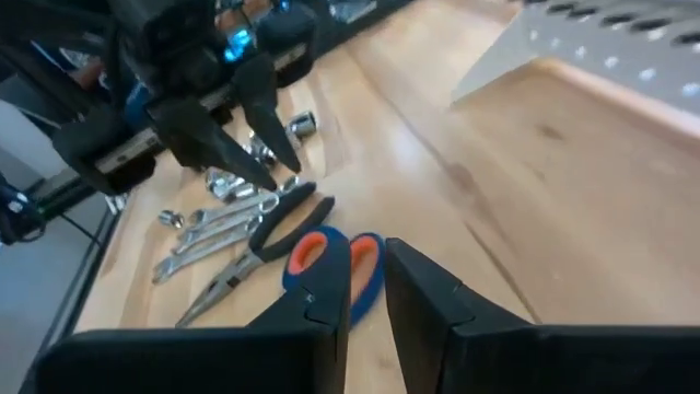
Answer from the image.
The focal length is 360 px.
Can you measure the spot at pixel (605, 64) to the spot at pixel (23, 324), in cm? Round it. 305
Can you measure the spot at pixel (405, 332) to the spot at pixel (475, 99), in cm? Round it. 26
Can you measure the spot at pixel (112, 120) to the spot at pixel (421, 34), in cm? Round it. 35
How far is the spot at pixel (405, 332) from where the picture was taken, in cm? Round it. 8
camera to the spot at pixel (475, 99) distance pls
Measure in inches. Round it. 12
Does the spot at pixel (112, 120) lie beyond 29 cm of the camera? nope
